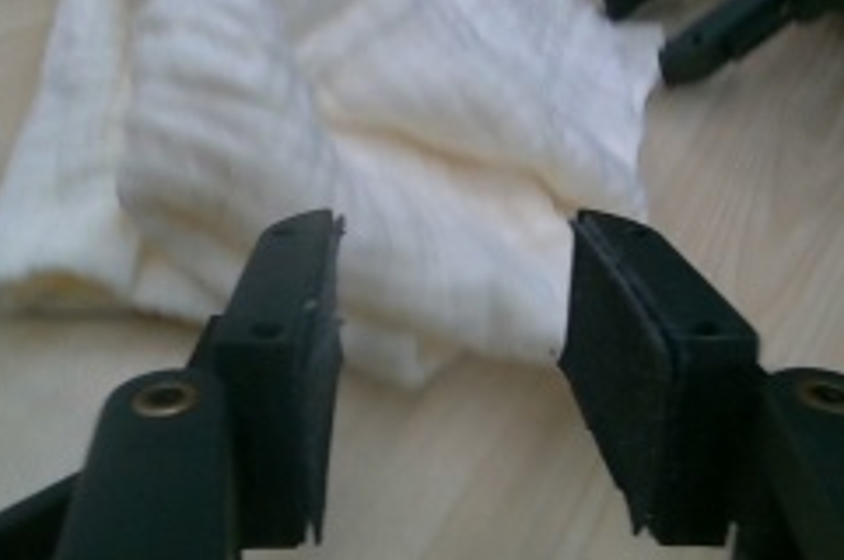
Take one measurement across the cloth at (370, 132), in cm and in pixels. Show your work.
Actual size ≈ 15.0 cm
Edge pixels: (42, 64), (642, 189)
Apparent size = sqrt((642 - 42)^2 + (189 - 64)^2) = 613 px
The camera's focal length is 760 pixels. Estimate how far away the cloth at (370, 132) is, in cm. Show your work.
Distance from the camera = focal length * actual size / apparent size = 760 * 15.0 / 613 = 18.6 cm
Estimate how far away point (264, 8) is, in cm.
16.2
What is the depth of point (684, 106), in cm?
25.5
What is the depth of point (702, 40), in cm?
23.9
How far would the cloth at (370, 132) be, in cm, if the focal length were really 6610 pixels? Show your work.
Distance from the camera = focal length * actual size / apparent size = 6610 * 15.0 / 613 = 161.7 cm
